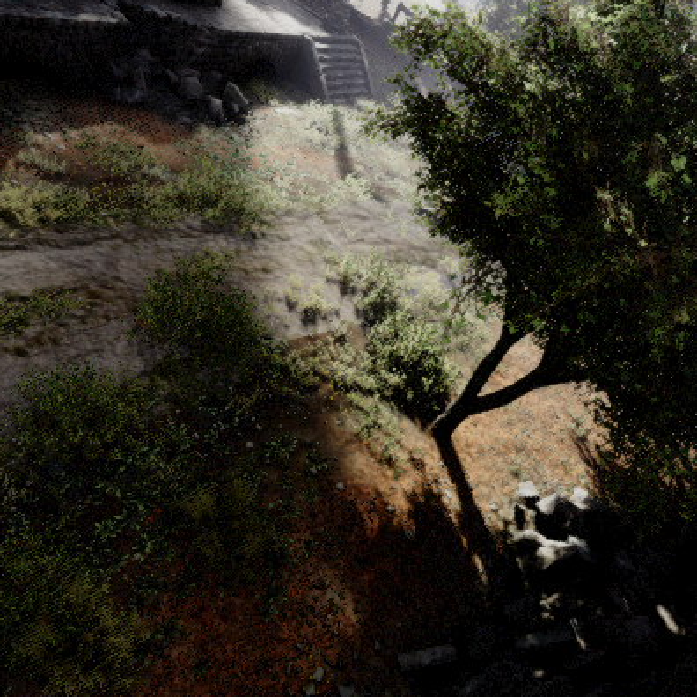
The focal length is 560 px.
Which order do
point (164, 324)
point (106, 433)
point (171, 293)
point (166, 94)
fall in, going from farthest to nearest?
point (166, 94)
point (171, 293)
point (164, 324)
point (106, 433)

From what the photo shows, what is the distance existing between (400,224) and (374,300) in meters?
4.58

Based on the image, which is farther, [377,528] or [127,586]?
[377,528]

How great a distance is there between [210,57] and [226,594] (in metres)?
14.1

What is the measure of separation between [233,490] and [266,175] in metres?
8.91

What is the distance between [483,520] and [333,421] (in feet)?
8.59

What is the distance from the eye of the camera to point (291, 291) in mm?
10325

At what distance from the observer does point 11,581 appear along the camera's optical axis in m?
5.48

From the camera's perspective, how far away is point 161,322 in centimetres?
813

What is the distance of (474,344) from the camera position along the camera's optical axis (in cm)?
1208

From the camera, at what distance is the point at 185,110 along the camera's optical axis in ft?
45.4

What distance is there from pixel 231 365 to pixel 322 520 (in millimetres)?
2502

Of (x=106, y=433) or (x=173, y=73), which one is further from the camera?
(x=173, y=73)

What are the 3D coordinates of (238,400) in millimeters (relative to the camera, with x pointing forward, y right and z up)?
(8148, -1549, -693)

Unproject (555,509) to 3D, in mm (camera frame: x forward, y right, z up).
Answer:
(8690, 3115, -2373)

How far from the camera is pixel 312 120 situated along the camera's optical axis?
16.5m

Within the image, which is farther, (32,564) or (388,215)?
(388,215)

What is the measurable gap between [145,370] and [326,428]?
8.78 ft

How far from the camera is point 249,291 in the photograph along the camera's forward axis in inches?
390

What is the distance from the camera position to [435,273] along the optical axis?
42.9 ft

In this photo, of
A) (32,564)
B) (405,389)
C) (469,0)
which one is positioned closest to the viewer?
(32,564)

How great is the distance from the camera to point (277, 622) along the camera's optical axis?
247 inches

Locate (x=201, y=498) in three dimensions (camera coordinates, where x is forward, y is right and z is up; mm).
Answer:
(6669, -1658, -1664)
